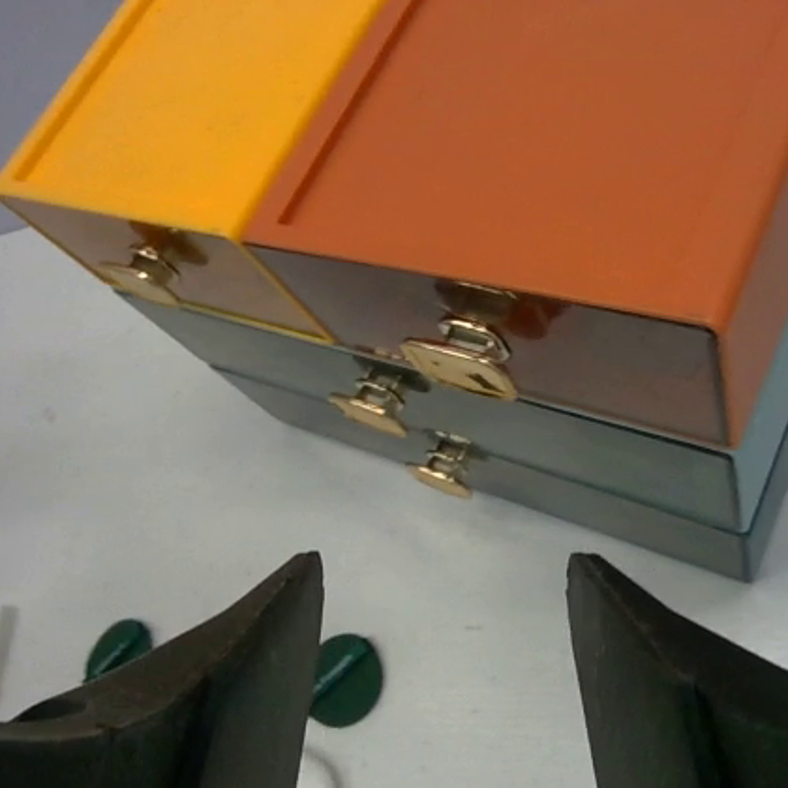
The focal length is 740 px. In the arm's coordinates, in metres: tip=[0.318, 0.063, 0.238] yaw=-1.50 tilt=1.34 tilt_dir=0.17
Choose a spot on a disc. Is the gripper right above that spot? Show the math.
Disc: pixel (344, 678)
Spot straight below the gripper: (648, 726)
Offset right in the image ≈ -0.164 m
Offset up in the image ≈ 0.034 m
Image right, in the arm's axes = (cos(yaw), sin(yaw)) = (cos(-1.50), sin(-1.50)) = (0.071, -0.997)
Image up, in the arm's axes = (-sin(yaw), cos(yaw)) = (0.997, 0.071)
Move = offset right · image right + offset up · image up = -0.164 · (0.071, -0.997) + 0.034 · (0.997, 0.071) = (0.022, 0.166) m
Target = tip + move = (0.318, 0.063) + (0.022, 0.166) = (0.340, 0.229) m
Length of the move = √(0.022² + 0.166²) = 0.167 m
Lined up (within 0.02 m)? 0.167 ≥ 0.02, so no
